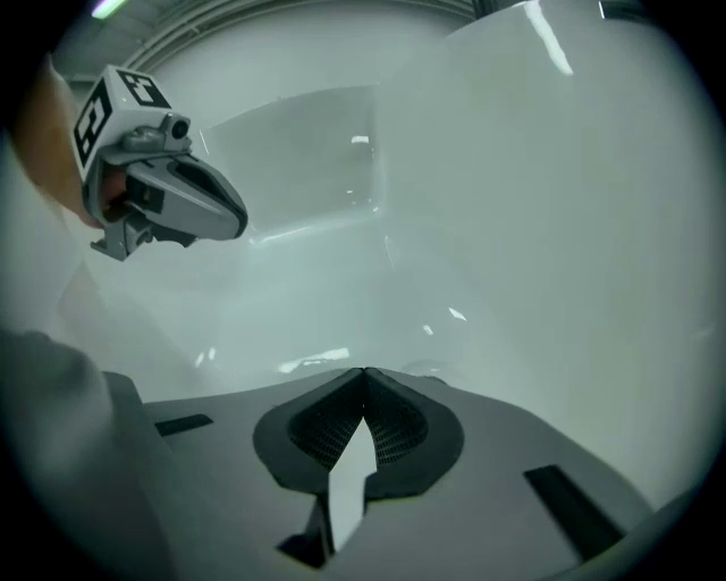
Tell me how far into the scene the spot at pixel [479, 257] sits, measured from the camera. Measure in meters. 0.425m
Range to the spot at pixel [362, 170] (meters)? 0.495m
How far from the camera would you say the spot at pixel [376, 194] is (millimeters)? 520mm
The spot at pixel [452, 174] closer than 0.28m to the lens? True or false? False
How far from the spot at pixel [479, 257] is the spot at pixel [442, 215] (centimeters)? 15.6cm
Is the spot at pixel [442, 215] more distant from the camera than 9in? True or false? True
